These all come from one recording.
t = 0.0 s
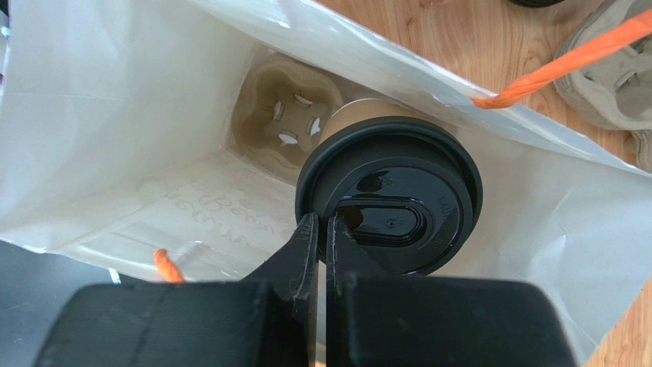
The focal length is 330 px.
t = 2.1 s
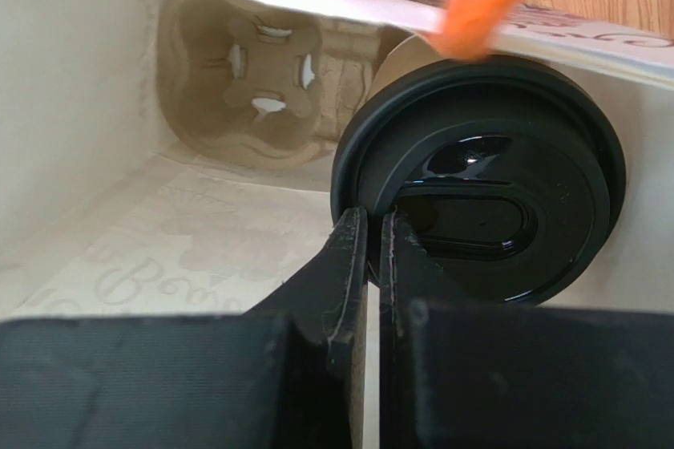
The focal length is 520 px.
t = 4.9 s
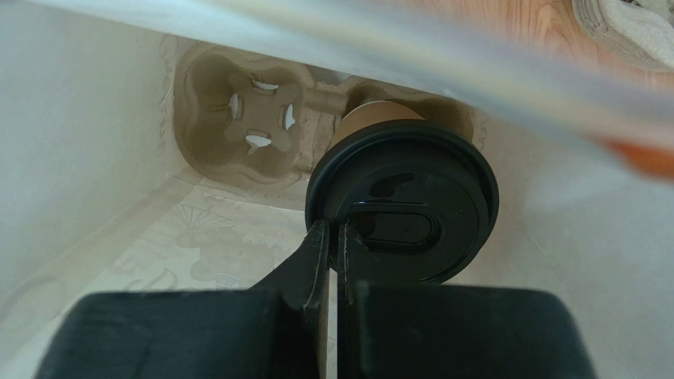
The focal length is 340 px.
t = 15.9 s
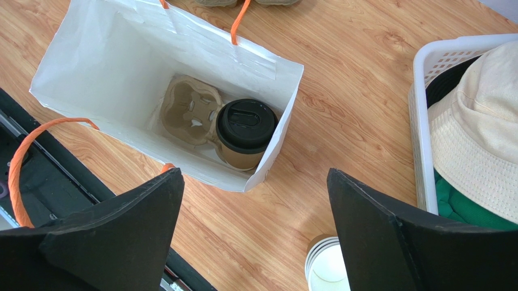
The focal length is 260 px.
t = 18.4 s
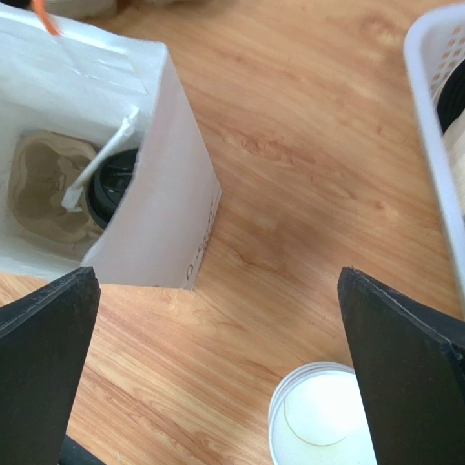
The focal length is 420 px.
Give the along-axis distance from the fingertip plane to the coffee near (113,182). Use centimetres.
15.9 cm
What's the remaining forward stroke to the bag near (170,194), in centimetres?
9.2 cm
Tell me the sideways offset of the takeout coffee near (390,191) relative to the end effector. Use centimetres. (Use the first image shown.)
right: 2.9 cm
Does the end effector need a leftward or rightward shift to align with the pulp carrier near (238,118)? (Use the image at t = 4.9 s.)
left
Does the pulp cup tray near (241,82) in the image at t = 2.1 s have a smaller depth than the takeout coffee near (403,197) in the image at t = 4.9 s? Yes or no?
no
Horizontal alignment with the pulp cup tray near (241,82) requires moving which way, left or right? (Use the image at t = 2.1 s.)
left
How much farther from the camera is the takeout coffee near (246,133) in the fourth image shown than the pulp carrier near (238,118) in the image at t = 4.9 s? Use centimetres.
5.6 cm
